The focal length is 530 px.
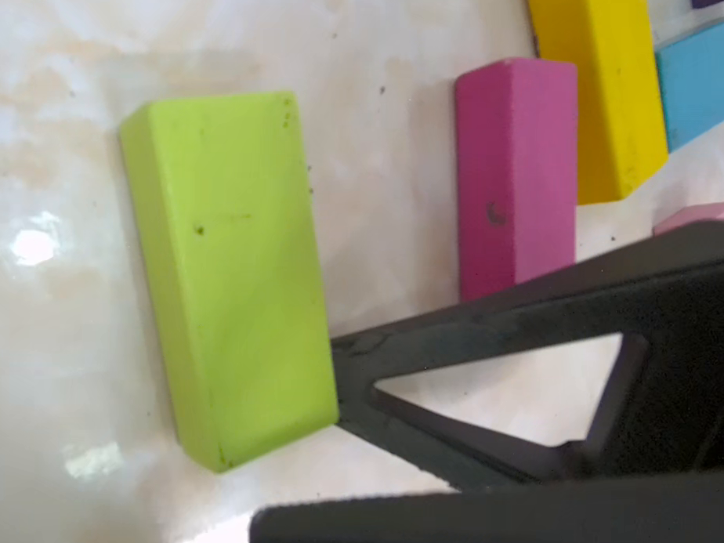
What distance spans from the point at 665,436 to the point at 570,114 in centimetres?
8.1

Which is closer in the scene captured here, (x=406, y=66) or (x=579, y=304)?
(x=579, y=304)

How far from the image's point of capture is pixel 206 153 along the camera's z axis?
85mm

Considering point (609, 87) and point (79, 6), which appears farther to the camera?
point (609, 87)

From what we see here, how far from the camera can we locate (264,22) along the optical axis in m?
0.11

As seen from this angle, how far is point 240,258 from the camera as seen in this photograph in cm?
8.9

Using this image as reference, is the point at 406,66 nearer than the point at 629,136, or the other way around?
the point at 406,66

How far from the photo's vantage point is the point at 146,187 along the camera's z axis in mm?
84

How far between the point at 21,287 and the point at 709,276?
0.361 feet

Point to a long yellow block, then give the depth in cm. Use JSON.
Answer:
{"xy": [585, 24], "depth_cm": 16.9}

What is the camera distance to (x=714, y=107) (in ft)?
0.73

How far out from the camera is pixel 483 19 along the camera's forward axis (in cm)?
16.2

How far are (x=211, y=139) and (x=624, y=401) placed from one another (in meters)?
0.08

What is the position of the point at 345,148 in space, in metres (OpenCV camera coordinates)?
(-0.005, -0.026, 0.128)

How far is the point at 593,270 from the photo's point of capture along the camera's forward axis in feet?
0.36

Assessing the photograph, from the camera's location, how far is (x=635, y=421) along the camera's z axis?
0.354 feet

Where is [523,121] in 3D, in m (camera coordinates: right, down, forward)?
(0.035, -0.032, 0.147)

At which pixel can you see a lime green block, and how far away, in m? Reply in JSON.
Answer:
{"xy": [231, 269], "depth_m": 0.088}

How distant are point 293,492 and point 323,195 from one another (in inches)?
2.51
